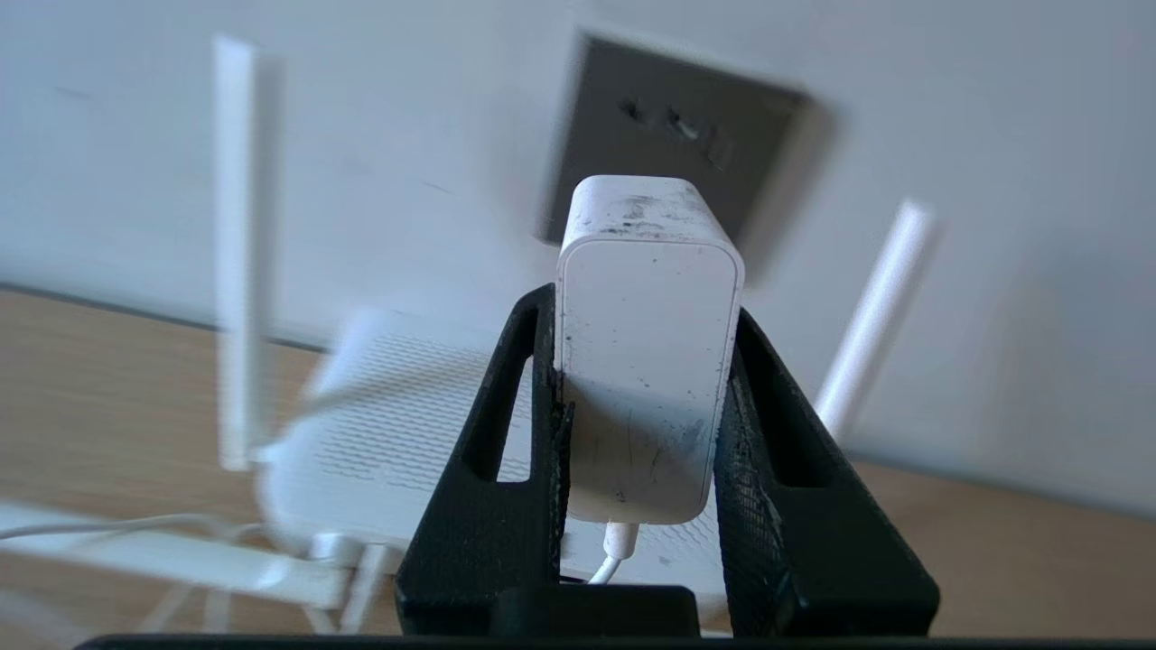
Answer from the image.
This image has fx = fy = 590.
teleop here, will the adapter at [646, 352] fit between the pads at 6.8 cm open? Return a boolean.
True

From the image, estimate how long the adapter at [646, 352] really is. Answer in centimeters. No need to be exact. Answer in a sentence.
My estimate is 7 cm.

Estimate depth: the adapter at [646, 352]. Answer in centimeters. No need to be exact. Answer in a sentence.
It's roughly 10 cm from the lens.

